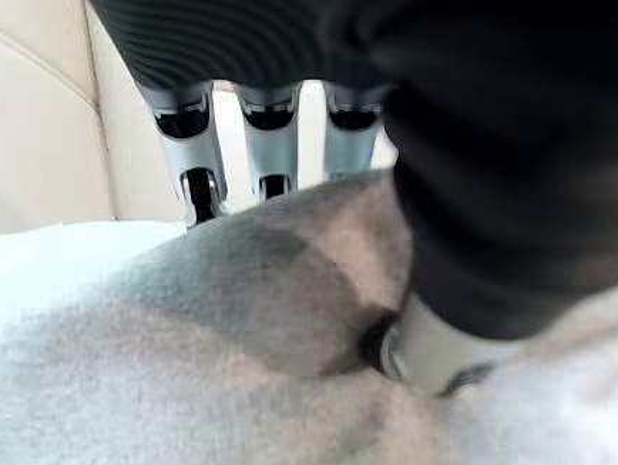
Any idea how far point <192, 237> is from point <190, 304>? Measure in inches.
0.8 in

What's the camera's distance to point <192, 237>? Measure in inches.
4.7 in

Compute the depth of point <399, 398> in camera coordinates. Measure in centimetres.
10.2 cm

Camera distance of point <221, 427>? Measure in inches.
3.9 in

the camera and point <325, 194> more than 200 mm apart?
nope

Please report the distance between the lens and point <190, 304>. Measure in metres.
0.110 m

